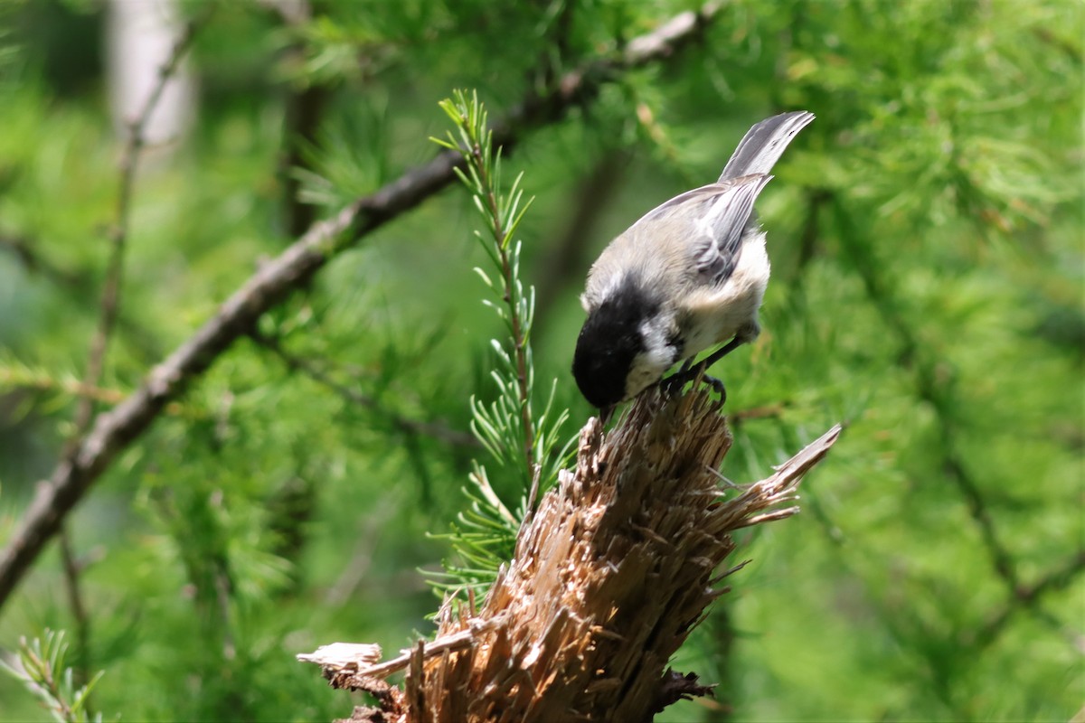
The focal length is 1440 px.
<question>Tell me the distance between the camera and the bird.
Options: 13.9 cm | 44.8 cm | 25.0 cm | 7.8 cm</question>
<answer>44.8 cm</answer>
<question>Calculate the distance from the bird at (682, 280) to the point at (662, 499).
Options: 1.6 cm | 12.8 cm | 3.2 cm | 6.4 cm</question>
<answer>12.8 cm</answer>
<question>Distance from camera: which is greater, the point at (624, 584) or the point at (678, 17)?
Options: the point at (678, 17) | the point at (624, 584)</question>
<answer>the point at (678, 17)</answer>
